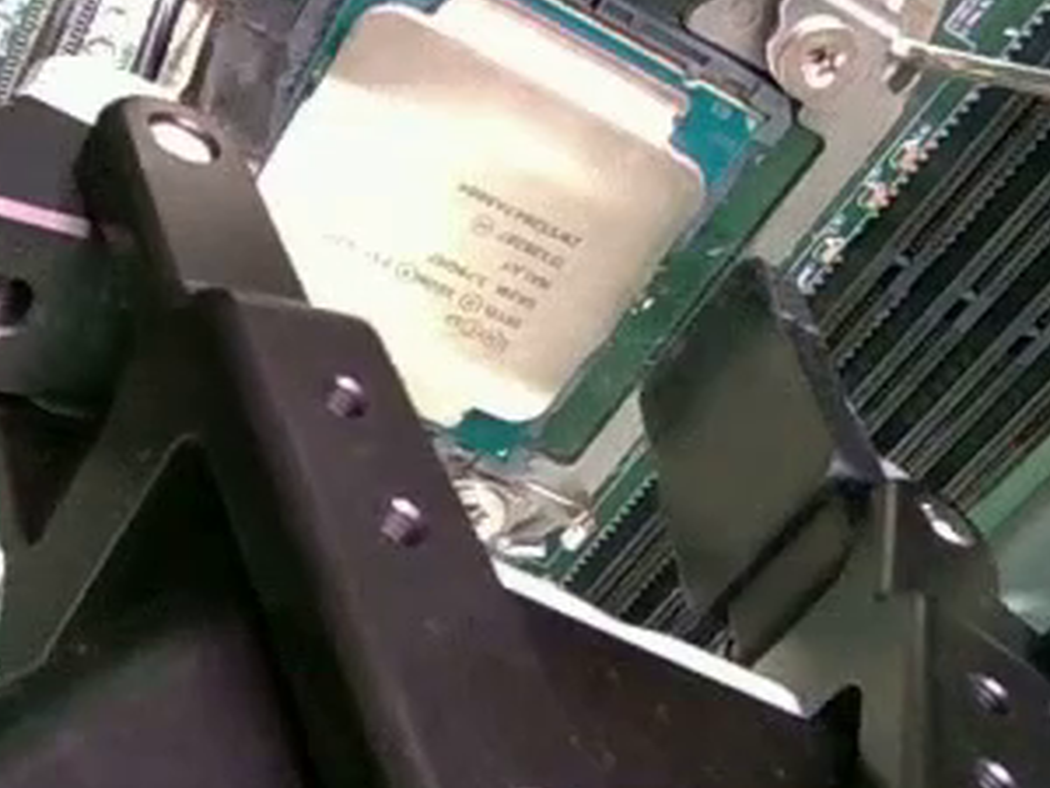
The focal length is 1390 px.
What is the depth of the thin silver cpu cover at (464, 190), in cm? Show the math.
True size ≈ 4.3 cm
Opposite edges: (319, 85), (625, 307)
Size in pixels = √((625 - 319)² + (307 - 85)²) = 378 px
Depth = focal length · true size / size in pixels = 1390 · 4.3 / 378 = 15.8 cm
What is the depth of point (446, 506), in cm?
8.0
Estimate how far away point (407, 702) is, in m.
0.066
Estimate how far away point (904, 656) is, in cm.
9.5
